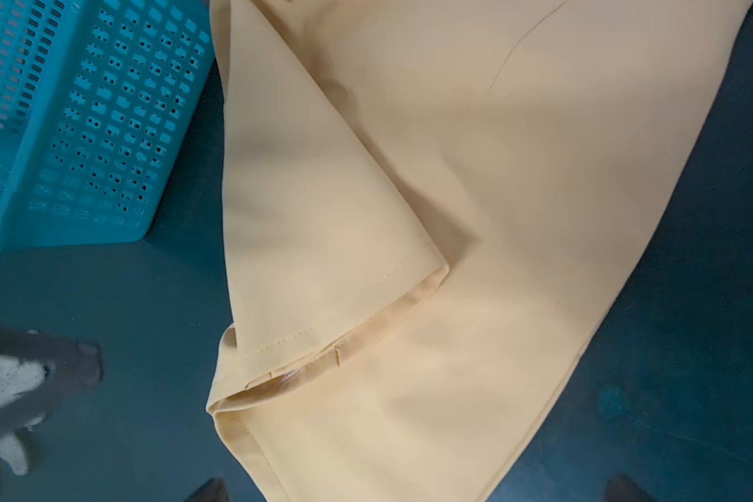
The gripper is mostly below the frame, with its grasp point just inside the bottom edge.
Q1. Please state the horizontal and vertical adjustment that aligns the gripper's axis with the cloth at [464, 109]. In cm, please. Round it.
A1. 3 cm to the right, 7 cm up

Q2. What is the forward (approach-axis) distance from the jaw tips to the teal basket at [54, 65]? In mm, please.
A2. 204 mm

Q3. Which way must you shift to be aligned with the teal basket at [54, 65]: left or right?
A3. left

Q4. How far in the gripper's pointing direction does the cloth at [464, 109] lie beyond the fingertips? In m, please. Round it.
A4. 0.18 m

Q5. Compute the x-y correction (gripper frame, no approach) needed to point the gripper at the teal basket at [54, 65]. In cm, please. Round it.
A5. 22 cm to the left, 10 cm up

